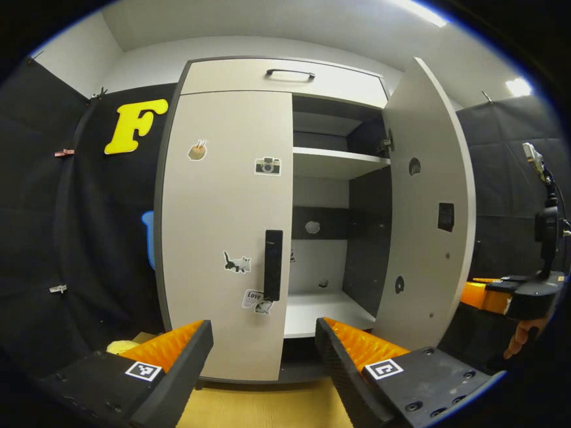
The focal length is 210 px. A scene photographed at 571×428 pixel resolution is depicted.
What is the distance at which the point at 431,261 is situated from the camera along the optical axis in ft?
0.91

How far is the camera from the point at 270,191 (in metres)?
0.39

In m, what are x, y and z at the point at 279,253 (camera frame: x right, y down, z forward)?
(-0.009, 0.078, 0.355)

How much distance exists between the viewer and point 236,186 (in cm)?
38.2

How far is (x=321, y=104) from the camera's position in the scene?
45.0cm

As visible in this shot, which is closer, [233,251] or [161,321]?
[233,251]

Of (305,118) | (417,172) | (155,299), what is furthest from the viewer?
(155,299)

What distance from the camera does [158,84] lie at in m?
0.70

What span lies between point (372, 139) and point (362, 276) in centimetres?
44.4

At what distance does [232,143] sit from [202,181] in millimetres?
104

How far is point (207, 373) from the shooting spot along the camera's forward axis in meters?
0.37

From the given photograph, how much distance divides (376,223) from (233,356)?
52.5 centimetres

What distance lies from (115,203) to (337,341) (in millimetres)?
930

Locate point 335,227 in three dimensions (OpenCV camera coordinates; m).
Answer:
(0.179, 0.054, 0.725)

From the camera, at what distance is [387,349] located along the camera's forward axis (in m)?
0.08

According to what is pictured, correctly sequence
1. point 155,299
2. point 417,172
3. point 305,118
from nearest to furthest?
point 417,172
point 305,118
point 155,299

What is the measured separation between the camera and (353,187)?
2.240 ft

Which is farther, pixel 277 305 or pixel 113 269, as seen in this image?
pixel 113 269

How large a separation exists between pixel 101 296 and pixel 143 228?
476 millimetres

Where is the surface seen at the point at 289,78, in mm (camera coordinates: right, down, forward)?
(22, -368, 404)

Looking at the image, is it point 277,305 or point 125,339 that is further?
point 125,339

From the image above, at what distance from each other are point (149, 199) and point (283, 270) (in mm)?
641

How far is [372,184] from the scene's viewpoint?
552 millimetres
